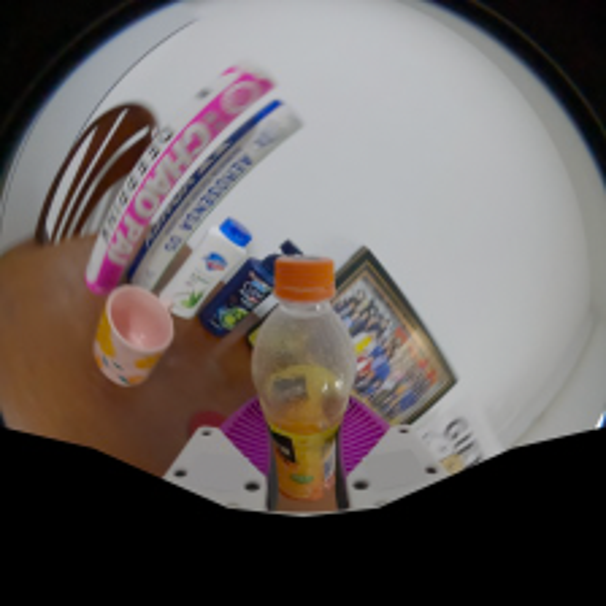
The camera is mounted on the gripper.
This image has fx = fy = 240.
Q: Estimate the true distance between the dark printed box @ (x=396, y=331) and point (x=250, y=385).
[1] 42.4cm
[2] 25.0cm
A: [1] 42.4cm
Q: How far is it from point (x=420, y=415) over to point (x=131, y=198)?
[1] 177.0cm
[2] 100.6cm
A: [2] 100.6cm
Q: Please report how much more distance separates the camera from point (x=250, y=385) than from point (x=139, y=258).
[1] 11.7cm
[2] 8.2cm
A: [1] 11.7cm
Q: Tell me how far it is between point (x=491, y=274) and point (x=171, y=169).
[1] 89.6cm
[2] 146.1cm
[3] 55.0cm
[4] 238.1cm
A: [1] 89.6cm
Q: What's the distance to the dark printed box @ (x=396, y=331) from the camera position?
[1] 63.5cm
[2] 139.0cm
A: [1] 63.5cm
